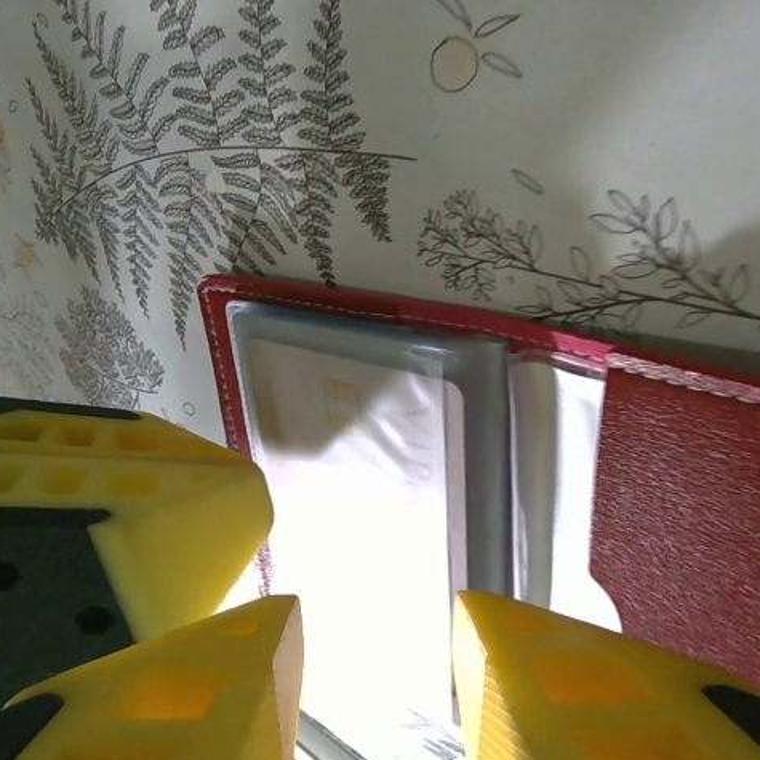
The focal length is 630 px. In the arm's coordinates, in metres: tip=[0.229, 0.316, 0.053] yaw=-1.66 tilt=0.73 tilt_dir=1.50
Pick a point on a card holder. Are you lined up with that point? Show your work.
Card holder: pixel (735, 512)
Spot straight below the gripper: (488, 522)
Gap right in the image ≈ 0.036 m
Gap up in the image ≈ 0.016 m
Image right, in the arm's axes = (cos(yaw), sin(yaw)) = (cos(-1.66), sin(-1.66)) = (-0.089, -0.996)
Image up, in the arm's axes = (-sin(yaw), cos(yaw)) = (0.996, -0.089)
Move = gap right × image right + gap up × image up = 0.036 × (-0.089, -0.996) + 0.016 × (0.996, -0.089) = (0.013, -0.037) m
Goal = tip + move = (0.229, 0.316) + (0.013, -0.037) = (0.242, 0.279) m
Distance to move = √(0.013² + (-0.037)²) = 0.039 m
Lined up (within 0.02 m)? 0.039 ≥ 0.02, so no
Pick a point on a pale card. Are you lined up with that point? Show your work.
Pale card: pixel (352, 482)
Spot straight below the gripper: (488, 522)
Gap right in the image ≈ -0.033 m
Gap up in the image ≈ -0.005 m, ignoring height (the point only appears above the landing spot because of the viewpoint)
Image right, in the arm's axes = (cos(yaw), sin(yaw)) = (cos(-1.66), sin(-1.66)) = (-0.089, -0.996)
Image up, in the arm's axes = (-sin(yaw), cos(yaw)) = (0.996, -0.089)
Move = gap right × image right + gap up × image up = -0.033 × (-0.089, -0.996) + (-0.005) × (0.996, -0.089) = (-0.002, 0.033) m
Goal = tip + move = (0.229, 0.316) + (-0.002, 0.033) = (0.227, 0.349) m
Distance to move = √((-0.002)² + 0.033²) = 0.033 m
Lined up (within 0.02 m)? 0.033 ≥ 0.02, so no
